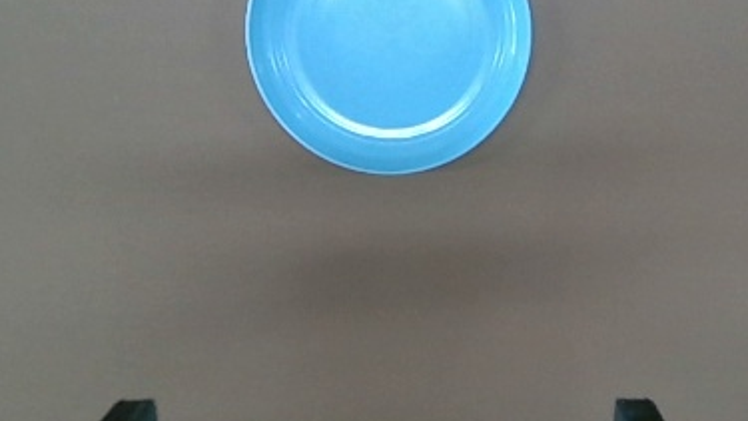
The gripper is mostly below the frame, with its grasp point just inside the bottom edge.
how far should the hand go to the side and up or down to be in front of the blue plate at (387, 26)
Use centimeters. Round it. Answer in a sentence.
The in-plane displacement between the gripper axis and the blue plate at (387, 26) amounts to 3 cm to the left and 10 cm up.

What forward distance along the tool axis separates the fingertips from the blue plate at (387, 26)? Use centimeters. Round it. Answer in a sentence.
Only counting the approach direction, the blue plate at (387, 26) is forward of the fingertip plane by 40 cm.

